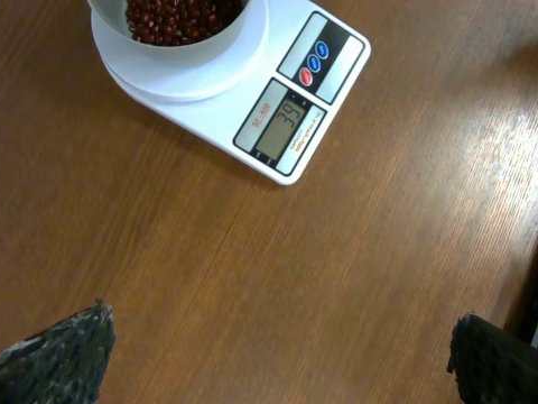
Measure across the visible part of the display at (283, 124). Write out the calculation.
Real size ≈ 4.9 cm
Endpoints: (266, 154), (295, 105)
Size in pixels = √((295 - 266)² + (154 - 105)²) = 57 px
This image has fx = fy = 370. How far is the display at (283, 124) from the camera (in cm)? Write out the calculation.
Distance = focal length · real size / size in pixels = 370 · 4.9 / 57 = 31.8 cm
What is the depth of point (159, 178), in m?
0.313
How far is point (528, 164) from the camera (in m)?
0.333
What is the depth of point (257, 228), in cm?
31.1
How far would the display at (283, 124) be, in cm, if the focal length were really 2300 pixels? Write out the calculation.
Distance = focal length · real size / size in pixels = 2300 · 4.9 / 57 = 197.7 cm
